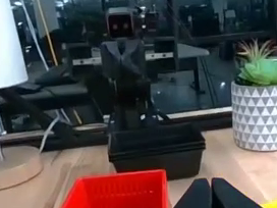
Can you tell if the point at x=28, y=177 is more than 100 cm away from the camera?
No.
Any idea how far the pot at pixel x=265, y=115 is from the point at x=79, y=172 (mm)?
359 mm.
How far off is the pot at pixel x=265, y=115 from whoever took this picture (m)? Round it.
0.58 m.
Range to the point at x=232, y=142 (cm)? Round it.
67 cm.
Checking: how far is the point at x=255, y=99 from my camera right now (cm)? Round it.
59 cm.
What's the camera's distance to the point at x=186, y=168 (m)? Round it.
0.53 m.
